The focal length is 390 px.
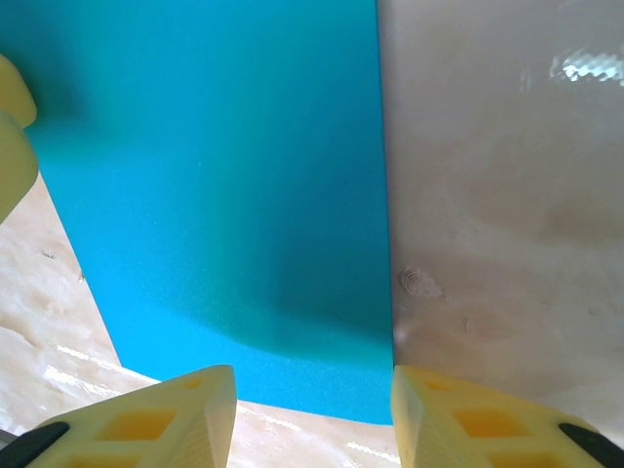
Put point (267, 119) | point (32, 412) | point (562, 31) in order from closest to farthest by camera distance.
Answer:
point (562, 31) < point (267, 119) < point (32, 412)

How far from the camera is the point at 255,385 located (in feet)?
0.379

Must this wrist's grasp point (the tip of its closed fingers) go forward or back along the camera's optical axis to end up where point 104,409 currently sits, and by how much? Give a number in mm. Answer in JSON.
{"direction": "back", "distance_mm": 25}

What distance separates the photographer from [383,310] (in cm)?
8.9

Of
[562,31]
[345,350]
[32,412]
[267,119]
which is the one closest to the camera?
[562,31]

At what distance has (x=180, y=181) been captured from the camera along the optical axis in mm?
91

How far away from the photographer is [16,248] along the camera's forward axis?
125 millimetres

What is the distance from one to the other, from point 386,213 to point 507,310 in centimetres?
3.2

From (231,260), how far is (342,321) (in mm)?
32

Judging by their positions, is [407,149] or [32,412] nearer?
[407,149]

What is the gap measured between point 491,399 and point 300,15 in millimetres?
78

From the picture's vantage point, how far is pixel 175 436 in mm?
60

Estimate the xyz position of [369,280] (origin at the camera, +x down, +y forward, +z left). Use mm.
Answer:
(9, 86, -13)

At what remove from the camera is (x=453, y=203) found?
0.073 m

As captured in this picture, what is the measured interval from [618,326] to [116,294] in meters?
0.128

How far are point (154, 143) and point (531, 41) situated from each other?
0.077 m

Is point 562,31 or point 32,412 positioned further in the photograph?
point 32,412

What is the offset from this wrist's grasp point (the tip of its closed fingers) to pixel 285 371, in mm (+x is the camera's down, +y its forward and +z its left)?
(3, 15, 8)

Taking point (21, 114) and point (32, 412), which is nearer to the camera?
point (21, 114)

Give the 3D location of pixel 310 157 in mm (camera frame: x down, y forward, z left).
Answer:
(-16, 78, 0)

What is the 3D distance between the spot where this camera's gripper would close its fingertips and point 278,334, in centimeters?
1.7

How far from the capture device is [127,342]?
12.7 centimetres

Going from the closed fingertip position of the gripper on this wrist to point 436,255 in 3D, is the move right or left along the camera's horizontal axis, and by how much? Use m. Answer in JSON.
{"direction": "right", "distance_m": 0.025}

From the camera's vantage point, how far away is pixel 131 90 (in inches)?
3.30

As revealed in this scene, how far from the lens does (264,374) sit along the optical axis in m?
0.112

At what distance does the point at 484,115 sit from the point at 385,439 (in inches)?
3.53

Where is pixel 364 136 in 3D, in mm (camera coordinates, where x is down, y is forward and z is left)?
(-19, 73, -10)
